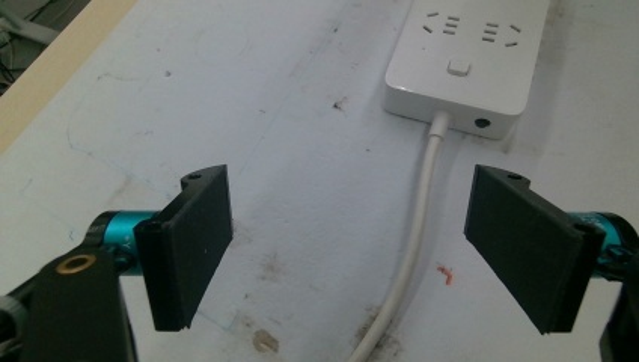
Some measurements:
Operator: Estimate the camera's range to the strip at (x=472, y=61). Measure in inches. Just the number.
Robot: 8.2
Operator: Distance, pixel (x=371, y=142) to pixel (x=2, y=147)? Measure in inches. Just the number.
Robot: 12.7
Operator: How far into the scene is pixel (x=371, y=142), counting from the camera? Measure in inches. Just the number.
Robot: 9.0
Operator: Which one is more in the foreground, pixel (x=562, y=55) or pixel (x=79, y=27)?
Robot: pixel (x=562, y=55)
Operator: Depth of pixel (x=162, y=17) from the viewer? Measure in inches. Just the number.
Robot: 12.4
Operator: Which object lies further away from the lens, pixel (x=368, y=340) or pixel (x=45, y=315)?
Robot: pixel (x=368, y=340)
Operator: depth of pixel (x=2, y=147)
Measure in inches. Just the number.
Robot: 11.4
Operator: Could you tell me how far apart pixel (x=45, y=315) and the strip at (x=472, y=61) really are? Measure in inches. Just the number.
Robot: 9.2
